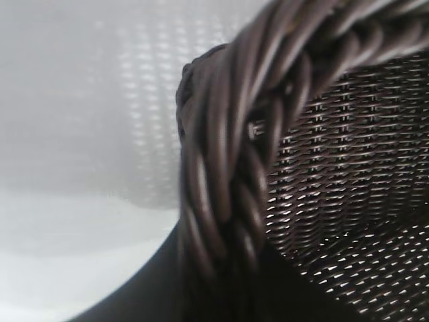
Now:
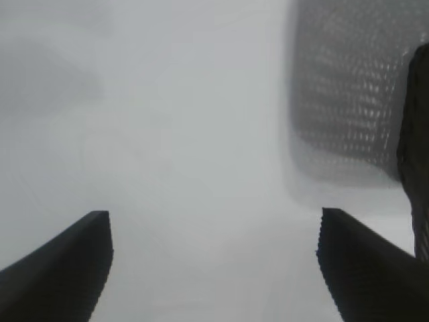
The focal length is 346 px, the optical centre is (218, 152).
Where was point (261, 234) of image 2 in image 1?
out of view
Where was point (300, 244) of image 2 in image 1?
out of view
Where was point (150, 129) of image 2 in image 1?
out of view
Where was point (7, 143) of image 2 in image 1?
out of view
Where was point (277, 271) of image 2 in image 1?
out of view
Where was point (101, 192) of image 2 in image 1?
out of view
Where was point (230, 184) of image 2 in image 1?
out of view
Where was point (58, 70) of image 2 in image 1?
out of view
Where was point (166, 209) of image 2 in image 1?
out of view
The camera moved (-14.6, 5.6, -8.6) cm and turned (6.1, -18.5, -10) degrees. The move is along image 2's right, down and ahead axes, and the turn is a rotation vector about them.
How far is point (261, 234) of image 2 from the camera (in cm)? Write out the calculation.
In image 1: out of view, so can't triangulate
Depth: about 33.7 cm
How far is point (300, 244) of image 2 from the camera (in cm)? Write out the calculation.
In image 1: out of view, so can't triangulate
Depth: about 34.0 cm
